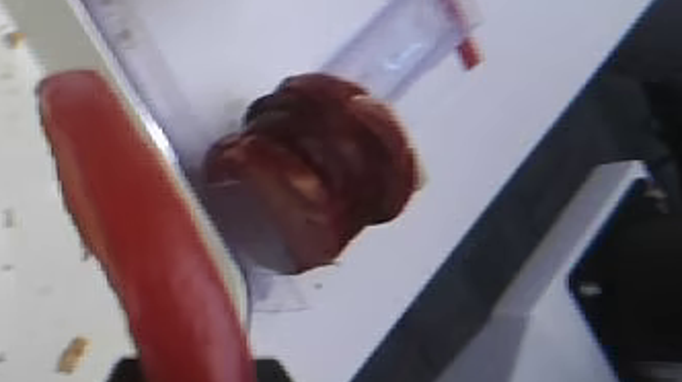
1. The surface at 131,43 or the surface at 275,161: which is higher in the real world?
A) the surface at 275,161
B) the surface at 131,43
A
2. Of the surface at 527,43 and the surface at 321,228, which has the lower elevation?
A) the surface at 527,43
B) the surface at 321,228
A
